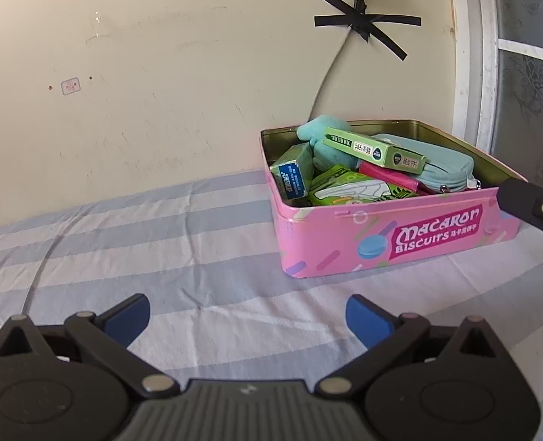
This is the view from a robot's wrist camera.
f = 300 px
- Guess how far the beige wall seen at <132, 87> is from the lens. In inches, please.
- Approx. 16.2 inches.
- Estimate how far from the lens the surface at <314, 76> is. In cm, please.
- Approx. 47.5 centimeters.
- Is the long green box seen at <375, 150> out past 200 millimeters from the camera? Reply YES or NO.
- YES.
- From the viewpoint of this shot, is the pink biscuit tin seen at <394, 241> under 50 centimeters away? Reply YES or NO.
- YES.
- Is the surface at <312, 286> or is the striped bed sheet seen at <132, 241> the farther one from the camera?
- The striped bed sheet seen at <132, 241>.
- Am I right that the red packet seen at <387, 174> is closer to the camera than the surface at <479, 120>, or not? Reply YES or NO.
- YES.
